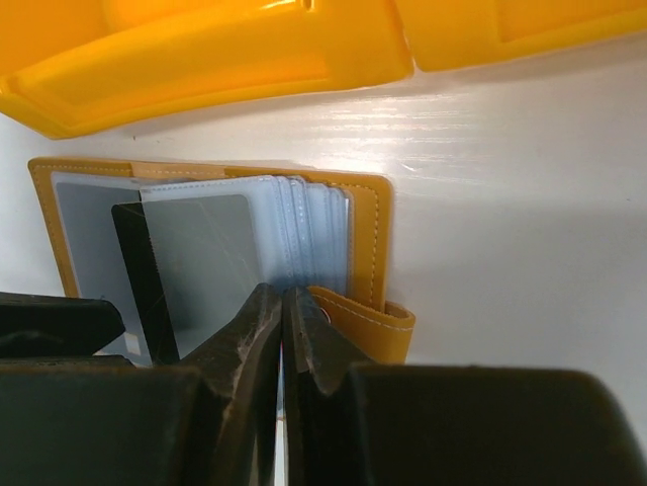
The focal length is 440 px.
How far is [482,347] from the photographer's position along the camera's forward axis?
0.468ft

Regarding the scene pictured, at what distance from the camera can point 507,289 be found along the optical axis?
0.437 feet

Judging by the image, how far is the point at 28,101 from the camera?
4.66 inches

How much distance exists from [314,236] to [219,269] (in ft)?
0.13

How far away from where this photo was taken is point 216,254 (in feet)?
0.51

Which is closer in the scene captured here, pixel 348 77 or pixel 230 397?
pixel 230 397

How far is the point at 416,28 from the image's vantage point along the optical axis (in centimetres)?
7.9

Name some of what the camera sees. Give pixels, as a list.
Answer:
- clear sleeves (315, 233)

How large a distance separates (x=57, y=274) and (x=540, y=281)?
0.717ft

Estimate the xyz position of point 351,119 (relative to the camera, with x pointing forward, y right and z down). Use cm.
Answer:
(13.2, 0.8, -3.7)

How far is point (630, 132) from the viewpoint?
0.357 feet

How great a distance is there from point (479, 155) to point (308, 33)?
0.06 metres

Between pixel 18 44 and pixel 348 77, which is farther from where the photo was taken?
pixel 18 44

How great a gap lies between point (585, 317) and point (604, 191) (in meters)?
0.04

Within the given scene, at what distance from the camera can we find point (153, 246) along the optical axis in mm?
167

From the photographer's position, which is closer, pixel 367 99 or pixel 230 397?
pixel 230 397

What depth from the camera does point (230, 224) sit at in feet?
0.49

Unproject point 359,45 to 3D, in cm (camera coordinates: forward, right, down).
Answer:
(8.5, 0.7, -3.8)
